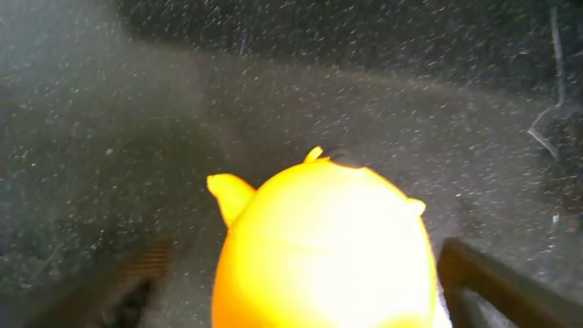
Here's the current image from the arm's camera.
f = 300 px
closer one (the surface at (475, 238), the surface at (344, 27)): the surface at (475, 238)
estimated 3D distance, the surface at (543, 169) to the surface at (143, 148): 0.28 m
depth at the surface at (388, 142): 0.20 m
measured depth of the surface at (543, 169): 0.20 m
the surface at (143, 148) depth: 0.21 m
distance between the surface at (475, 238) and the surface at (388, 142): 0.08 m
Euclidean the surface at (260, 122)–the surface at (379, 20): 0.12 m
